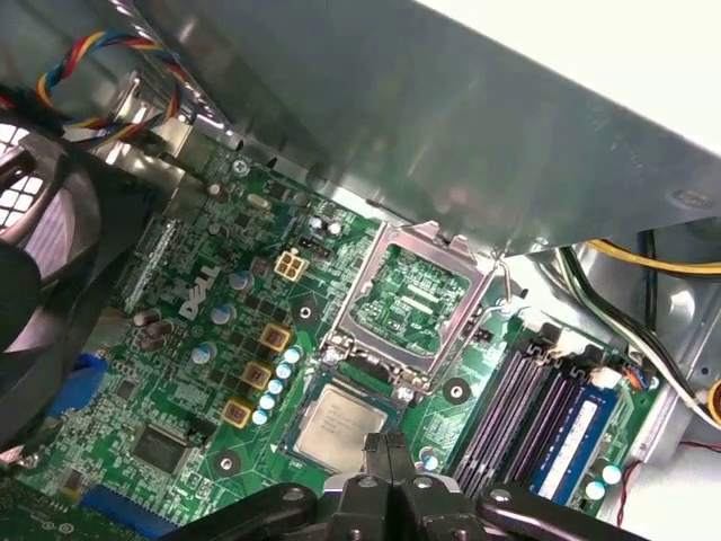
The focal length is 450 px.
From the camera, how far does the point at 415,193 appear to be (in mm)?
154

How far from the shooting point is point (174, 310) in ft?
0.653

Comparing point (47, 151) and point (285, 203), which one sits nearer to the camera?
point (47, 151)

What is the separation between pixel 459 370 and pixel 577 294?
6.1cm

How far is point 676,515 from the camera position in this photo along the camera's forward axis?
0.677ft

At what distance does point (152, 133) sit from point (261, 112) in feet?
0.157

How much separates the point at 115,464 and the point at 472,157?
0.199m

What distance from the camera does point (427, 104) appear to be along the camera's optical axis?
0.280 ft

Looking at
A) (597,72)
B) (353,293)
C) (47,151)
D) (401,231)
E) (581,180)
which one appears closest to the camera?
(597,72)

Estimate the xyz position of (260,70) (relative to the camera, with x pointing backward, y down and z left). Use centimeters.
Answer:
(-11.4, -5.3, 2.6)

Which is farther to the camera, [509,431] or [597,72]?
[509,431]

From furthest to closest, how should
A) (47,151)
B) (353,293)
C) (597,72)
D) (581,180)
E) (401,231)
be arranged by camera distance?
1. (353,293)
2. (401,231)
3. (47,151)
4. (581,180)
5. (597,72)

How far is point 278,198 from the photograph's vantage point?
0.200m

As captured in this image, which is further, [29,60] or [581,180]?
[29,60]

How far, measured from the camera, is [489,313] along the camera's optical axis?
0.195 metres

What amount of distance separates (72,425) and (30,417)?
0.225 ft

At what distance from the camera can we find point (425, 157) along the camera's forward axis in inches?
4.50

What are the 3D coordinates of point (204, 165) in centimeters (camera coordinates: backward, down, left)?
(-19.9, -5.0, 7.0)

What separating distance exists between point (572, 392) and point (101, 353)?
0.206m

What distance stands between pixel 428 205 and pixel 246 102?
2.86 inches

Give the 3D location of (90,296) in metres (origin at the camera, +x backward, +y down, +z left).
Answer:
(-0.146, 0.007, 0.089)

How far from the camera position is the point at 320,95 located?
10.9 cm

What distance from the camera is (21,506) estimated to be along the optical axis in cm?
16.9
